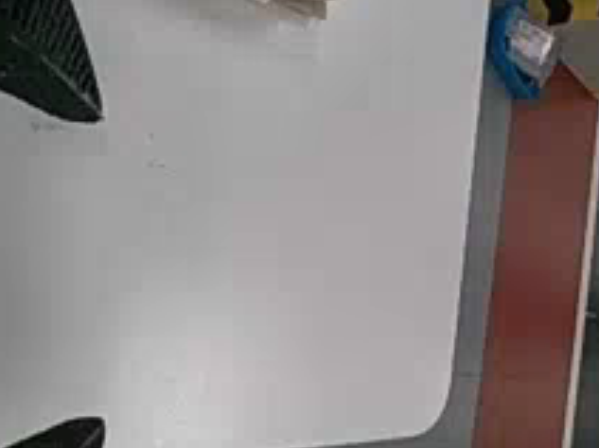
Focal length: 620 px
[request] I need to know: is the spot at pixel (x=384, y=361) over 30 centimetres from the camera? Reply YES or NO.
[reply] YES
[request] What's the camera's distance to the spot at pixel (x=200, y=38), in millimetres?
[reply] 306 millimetres
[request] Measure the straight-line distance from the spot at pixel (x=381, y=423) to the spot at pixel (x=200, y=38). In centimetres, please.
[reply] 26.5 centimetres
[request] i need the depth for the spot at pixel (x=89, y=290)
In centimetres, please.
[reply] 26.5 centimetres
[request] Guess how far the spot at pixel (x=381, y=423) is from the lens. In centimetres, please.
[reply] 40.4 centimetres
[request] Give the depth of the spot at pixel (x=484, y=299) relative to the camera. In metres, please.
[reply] 2.084 metres
